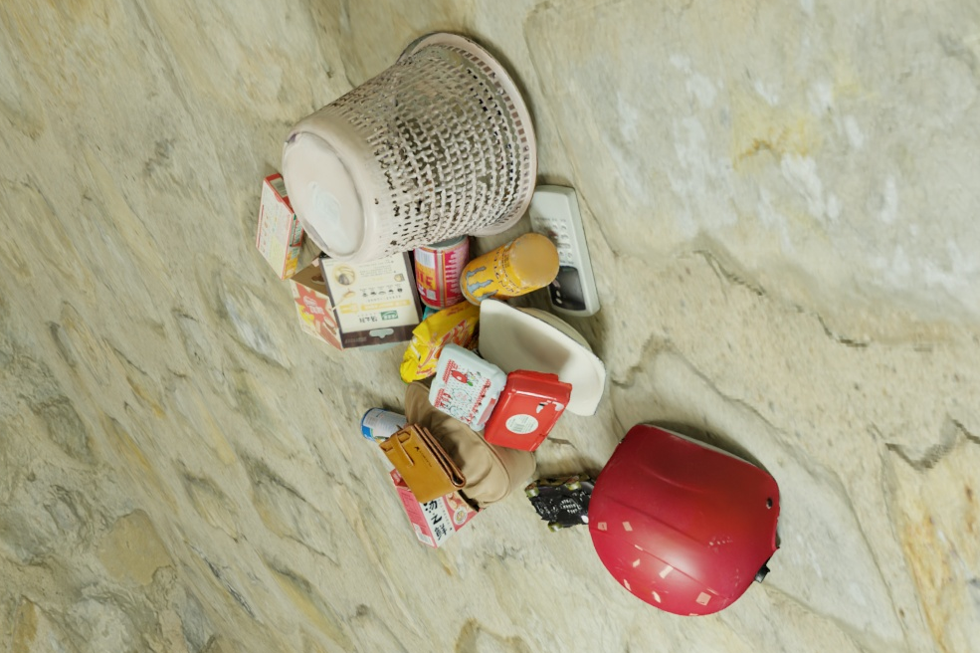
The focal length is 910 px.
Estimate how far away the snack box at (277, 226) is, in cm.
134.3
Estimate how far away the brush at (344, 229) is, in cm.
117.4
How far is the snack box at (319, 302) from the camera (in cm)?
130.1
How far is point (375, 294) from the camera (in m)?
1.113
